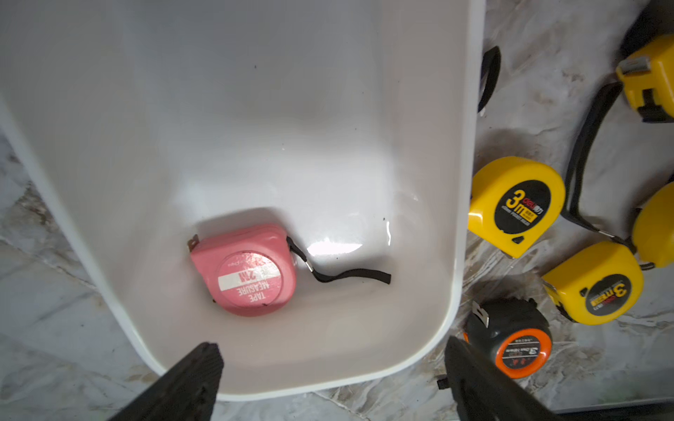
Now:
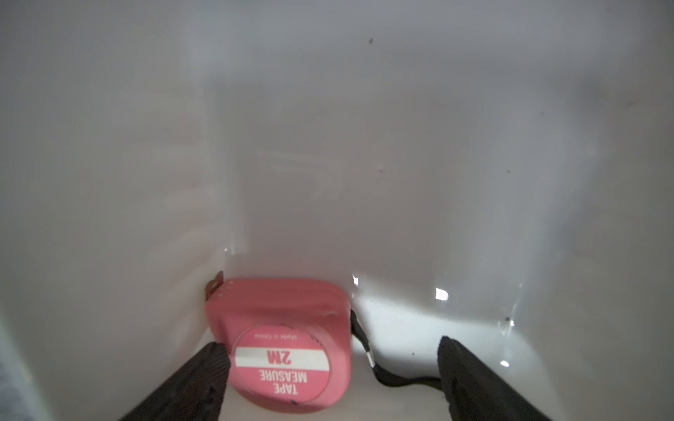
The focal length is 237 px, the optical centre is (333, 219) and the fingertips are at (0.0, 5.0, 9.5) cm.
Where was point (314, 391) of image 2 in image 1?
[275, 292]
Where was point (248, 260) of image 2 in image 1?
[211, 222]
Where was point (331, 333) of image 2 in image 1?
[276, 250]
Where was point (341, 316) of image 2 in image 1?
[279, 238]
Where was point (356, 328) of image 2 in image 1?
[294, 248]
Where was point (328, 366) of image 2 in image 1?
[279, 272]
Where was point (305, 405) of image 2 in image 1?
[272, 304]
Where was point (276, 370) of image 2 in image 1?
[247, 285]
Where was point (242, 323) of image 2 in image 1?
[218, 259]
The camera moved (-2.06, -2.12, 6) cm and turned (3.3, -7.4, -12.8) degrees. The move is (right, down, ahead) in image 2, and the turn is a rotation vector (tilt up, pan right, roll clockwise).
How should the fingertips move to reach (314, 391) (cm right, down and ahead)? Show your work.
Match in image 1: (275, 292)
Lens distortion: small
Without the rotation = (275, 292) rotated by (-3.3, 7.4, 12.8) degrees = (290, 294)
Parallax in y = 294 - 391 = -97 px
Pixels from centre = 294 - 219 = 75 px
Depth = (focal length * move down - pixels from centre * move ahead) / parallax = (237 * (-2.12) - 75 * 6) / (-97) = (-502.44 - 450) / (-97) = -952.44 / (-97) = 9.8 cm
Right of the camera ~ -0.8 cm
Down from the camera ~ 6.7 cm
Offset = (right, down, depth) - fingertips = (-0.8, 6.7, 9.8) - (0.0, 5.0, 9.5) = (-0.8, 1.7, 0.3) cm
Between the fingers? maybe
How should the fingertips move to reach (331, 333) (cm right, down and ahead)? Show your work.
Match in image 1: (276, 250)
Lens distortion: small
Without the rotation = (276, 250) rotated by (-3.3, 7.4, 12.8) degrees = (300, 253)
Parallax in y = 253 - 333 = -80 px
Pixels from centre = 253 - 219 = 34 px
Depth = (focal length * move down - pixels from centre * move ahead) / parallax = (237 * (-2.12) - 34 * 6) / (-80) = (-502.44 - 204) / (-80) = -706.44 / (-80) = 8.8 cm
Right of the camera ~ -0.1 cm
Down from the camera ~ 4.0 cm
Offset = (right, down, depth) - fingertips = (-0.1, 4.0, 8.8) - (0.0, 5.0, 9.5) = (-0.1, -1.0, -0.7) cm
Between the fingers? maybe
